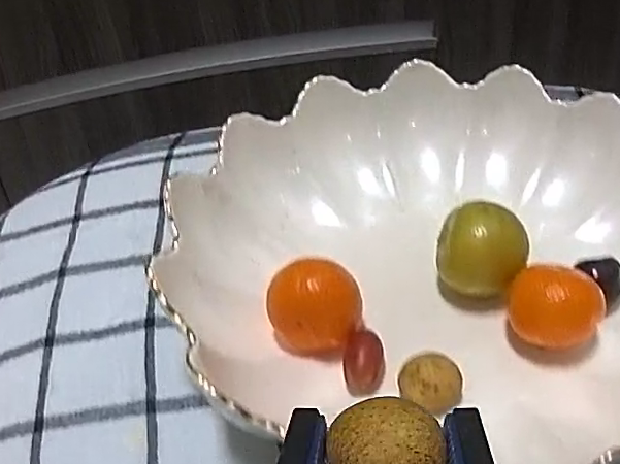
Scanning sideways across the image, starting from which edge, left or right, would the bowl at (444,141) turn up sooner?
right
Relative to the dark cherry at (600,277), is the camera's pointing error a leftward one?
yes
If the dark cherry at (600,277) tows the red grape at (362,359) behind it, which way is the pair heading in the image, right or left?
right
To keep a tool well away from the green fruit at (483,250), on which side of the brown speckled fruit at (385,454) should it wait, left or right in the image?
left
